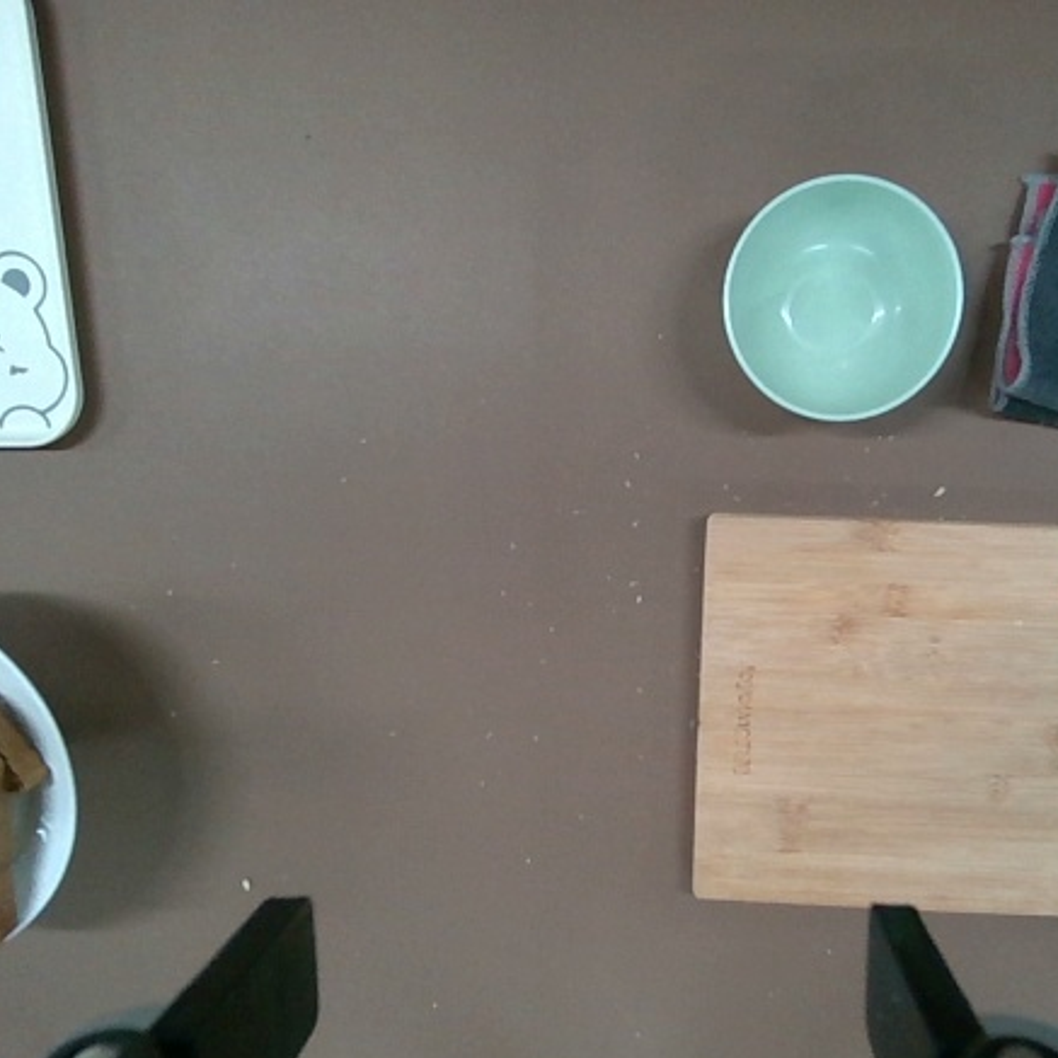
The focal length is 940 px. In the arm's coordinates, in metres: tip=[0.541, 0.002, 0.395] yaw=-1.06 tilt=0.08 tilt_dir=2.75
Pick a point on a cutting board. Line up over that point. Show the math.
Cutting board: pixel (945, 727)
Where the gripper would land: (679, 575)
Error right in the picture ~ 0.156 m
Error up in the picture ~ -0.088 m
Picture right, in the arm's axes = (cos(yaw), sin(yaw)) = (cos(-1.06), sin(-1.06)) = (0.489, -0.872)
Picture up, in the arm's axes = (-sin(yaw), cos(yaw)) = (0.872, 0.489)
Move = error right * picture right + error up * picture up = 0.156 * (0.489, -0.872) + (-0.088) * (0.872, 0.489) = (0.000, -0.179) m
Goal = tip + move = (0.541, 0.002) + (0.000, -0.179) = (0.541, -0.177) m
Length of the move = sqrt(0.000**2 + (-0.179)**2) = 0.179 m
Lined up to begin with (within 0.02 m)? 0.179 >= 0.02, so no
